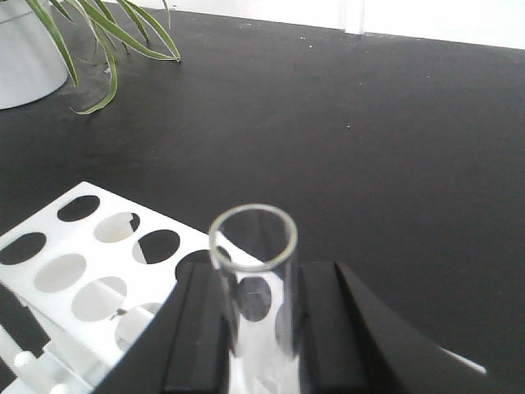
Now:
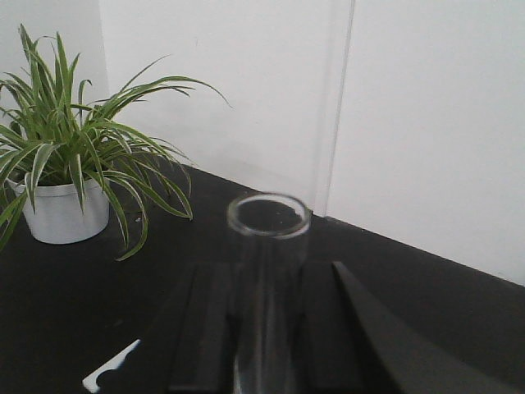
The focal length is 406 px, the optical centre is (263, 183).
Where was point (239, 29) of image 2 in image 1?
out of view
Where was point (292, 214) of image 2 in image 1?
on the gripper
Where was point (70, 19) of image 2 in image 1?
out of view
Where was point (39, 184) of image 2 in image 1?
out of view
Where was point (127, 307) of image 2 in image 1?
[98, 167]
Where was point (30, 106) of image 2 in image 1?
out of view
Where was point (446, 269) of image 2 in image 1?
out of view
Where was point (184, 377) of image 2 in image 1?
on the gripper
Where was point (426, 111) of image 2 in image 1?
out of view
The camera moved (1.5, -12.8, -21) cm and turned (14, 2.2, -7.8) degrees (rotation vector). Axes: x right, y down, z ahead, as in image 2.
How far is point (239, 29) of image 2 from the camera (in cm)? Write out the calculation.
In image 1: out of view, so can't triangulate
Depth ≈ 89.7 cm
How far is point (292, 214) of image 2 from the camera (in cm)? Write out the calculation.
In image 1: it moves with the camera, so can't triangulate
Depth ≈ 10.5 cm
